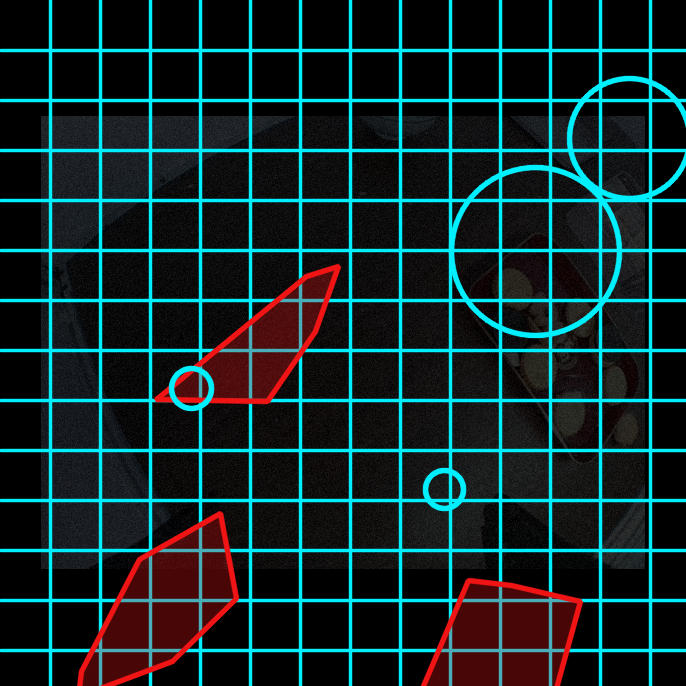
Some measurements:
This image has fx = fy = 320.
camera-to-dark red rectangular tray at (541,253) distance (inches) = 13
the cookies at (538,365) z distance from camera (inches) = 11
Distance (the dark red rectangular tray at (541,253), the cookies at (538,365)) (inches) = 6
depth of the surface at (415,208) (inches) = 13
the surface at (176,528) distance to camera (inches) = 3
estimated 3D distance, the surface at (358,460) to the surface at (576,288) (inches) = 13
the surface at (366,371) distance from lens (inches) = 12
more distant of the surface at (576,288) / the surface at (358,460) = surface at (576,288)
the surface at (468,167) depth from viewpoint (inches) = 14
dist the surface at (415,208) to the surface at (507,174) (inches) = 7
